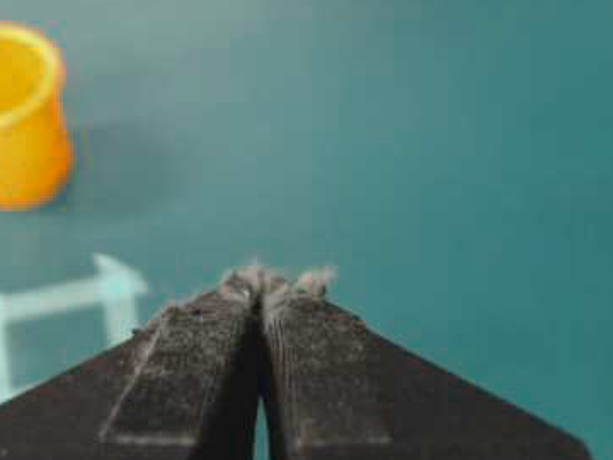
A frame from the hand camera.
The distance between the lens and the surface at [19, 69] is 47.2 cm.
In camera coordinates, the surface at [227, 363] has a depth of 11.4 cm.
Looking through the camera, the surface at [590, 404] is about 43.9 cm away.
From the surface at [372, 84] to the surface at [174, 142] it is 10.0 cm.
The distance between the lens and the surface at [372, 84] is 53.7 cm.
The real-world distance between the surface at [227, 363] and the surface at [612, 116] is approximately 44.5 cm.
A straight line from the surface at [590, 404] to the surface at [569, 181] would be 11.2 cm long.
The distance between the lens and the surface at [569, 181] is 50.4 cm.
